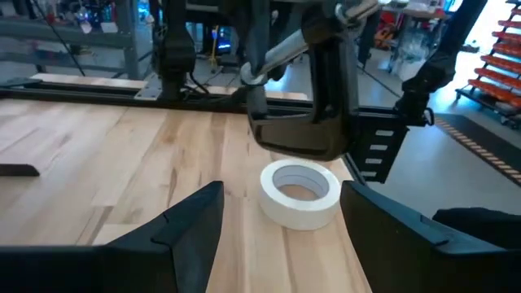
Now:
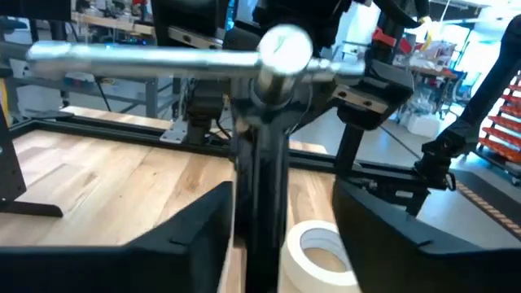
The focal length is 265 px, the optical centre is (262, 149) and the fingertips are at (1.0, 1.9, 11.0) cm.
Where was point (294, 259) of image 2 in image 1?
[266, 193]
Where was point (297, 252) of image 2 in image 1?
[272, 189]
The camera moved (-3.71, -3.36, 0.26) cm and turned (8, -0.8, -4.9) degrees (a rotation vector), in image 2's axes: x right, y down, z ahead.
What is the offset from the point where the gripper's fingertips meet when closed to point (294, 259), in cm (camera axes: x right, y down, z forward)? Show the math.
Same point in image 1: (266, 193)
Lens distortion: small
Without the rotation = (266, 193) rotated by (-8, 0.8, 4.9) degrees = (264, 233)
Parallax in x = 264 - 294 = -30 px
Pixels from centre = 264 - 262 = 2 px
Depth = (focal length * move right - pixels from centre * move ahead) / parallax = (265 * (-3.71) - 2 * 0.26) / (-30) = (-983.15 - 0.52) / (-30) = -983.67 / (-30) = 32.8 cm
Right of the camera = (x - centre x) * depth / focal length = (294 - 262) * 32.8 / 265 = 4.0 cm
Down from the camera = (y - centre y) * depth / focal length = (259 - 149) * 32.8 / 265 = 13.6 cm
Offset = (right, down, depth) - fingertips = (4.0, 13.6, 32.8) - (1.0, 1.9, 11.0) = (3.0, 11.7, 21.8) cm
Between the fingers? no
